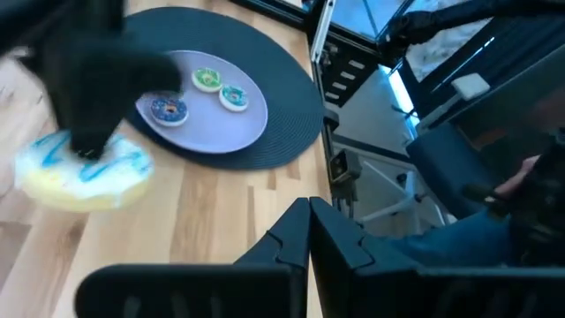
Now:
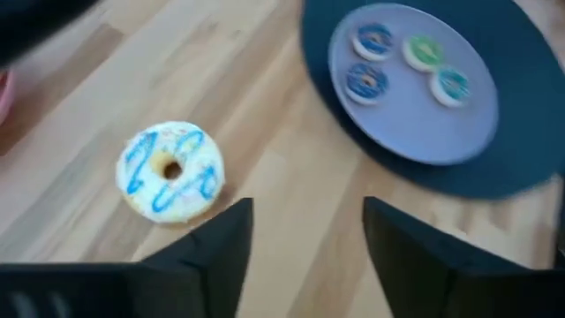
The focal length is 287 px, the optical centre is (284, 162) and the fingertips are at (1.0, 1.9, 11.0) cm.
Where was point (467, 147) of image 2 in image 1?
[256, 133]
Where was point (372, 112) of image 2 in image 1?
[181, 131]
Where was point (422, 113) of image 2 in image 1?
[220, 121]
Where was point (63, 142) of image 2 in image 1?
out of view
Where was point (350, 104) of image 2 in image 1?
[162, 130]
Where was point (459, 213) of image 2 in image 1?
[267, 179]
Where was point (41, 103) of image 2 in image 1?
out of view
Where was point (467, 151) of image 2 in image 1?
[257, 135]
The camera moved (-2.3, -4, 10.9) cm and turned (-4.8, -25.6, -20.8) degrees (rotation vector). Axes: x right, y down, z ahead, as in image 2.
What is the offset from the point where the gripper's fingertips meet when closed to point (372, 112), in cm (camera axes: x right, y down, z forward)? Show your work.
Match in image 1: (181, 131)
Lens distortion: small
Without the rotation = (181, 131) rotated by (4.8, 25.6, 20.8) degrees = (332, 98)
Parallax in x = 332 - 372 = -40 px
Pixels from centre = 332 - 284 = 48 px
Depth = (focal length × move right - pixels from centre × move ahead) / parallax = (287 × (-2.3) - 48 × 10.9) / (-40) = (-660.1 - 523.2) / (-40) = -1183.3 / (-40) = 29.6 cm
Right of the camera = (x - centre x) × depth / focal length = (372 - 284) × 29.6 / 287 = 9.1 cm
Down from the camera = (y - centre y) × depth / focal length = (112 - 162) × 29.6 / 287 = -5.2 cm
Offset = (right, down, depth) - fingertips = (9.1, -5.2, 29.6) - (1.0, 1.9, 11.0) = (8.1, -7.1, 18.6) cm
Between the fingers? no
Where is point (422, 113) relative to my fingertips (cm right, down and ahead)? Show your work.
Match in image 1: (220, 121)
Lens distortion: small
Without the rotation = (220, 121) rotated by (4.8, 25.6, 20.8) degrees = (372, 99)
Parallax in x = 372 - 422 = -50 px
Pixels from centre = 372 - 284 = 88 px
Depth = (focal length × move right - pixels from centre × move ahead) / parallax = (287 × (-2.3) - 88 × 10.9) / (-50) = (-660.1 - 959.2) / (-50) = -1619.3 / (-50) = 32.4 cm
Right of the camera = (x - centre x) × depth / focal length = (422 - 284) × 32.4 / 287 = 15.6 cm
Down from the camera = (y - centre y) × depth / focal length = (113 - 162) × 32.4 / 287 = -5.5 cm
Offset = (right, down, depth) - fingertips = (15.6, -5.5, 32.4) - (1.0, 1.9, 11.0) = (14.6, -7.4, 21.4) cm
Between the fingers? no
